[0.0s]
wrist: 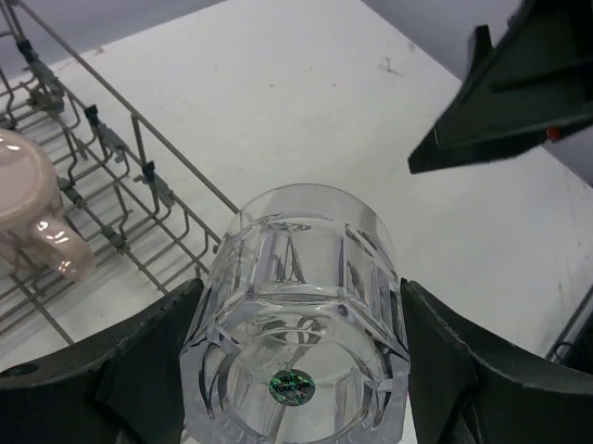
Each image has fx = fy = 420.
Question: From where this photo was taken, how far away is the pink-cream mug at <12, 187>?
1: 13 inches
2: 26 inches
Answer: 1

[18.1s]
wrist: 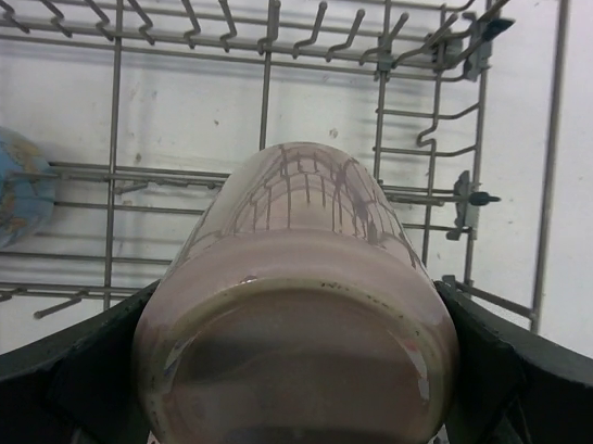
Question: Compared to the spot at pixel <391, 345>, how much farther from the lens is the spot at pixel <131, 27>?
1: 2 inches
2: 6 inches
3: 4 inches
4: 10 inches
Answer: 4

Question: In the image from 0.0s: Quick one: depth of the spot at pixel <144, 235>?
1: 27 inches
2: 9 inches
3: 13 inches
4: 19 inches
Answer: 4

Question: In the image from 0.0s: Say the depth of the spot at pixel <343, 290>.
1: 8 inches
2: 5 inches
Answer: 2

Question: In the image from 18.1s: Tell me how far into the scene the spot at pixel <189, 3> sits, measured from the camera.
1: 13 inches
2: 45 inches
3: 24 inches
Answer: 1

